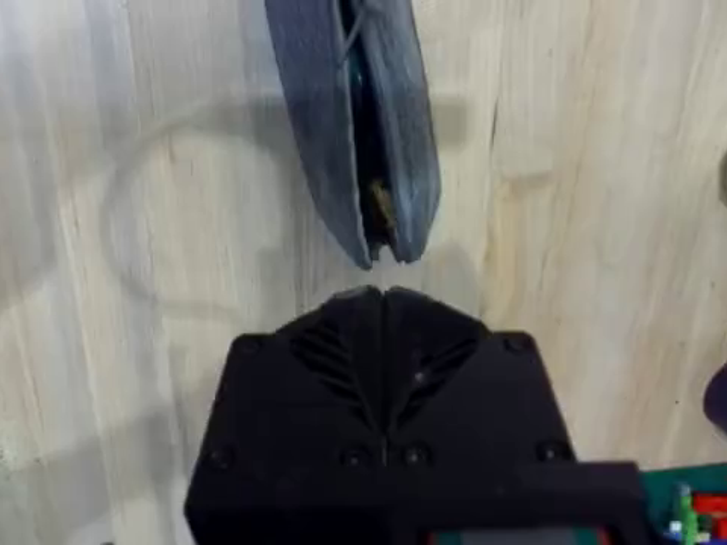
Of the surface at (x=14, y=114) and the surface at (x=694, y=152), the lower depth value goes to the surface at (x=14, y=114).
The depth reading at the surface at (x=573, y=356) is 441 mm.
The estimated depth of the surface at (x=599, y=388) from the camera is 454 mm.
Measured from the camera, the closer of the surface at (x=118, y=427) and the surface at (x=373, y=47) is the surface at (x=373, y=47).
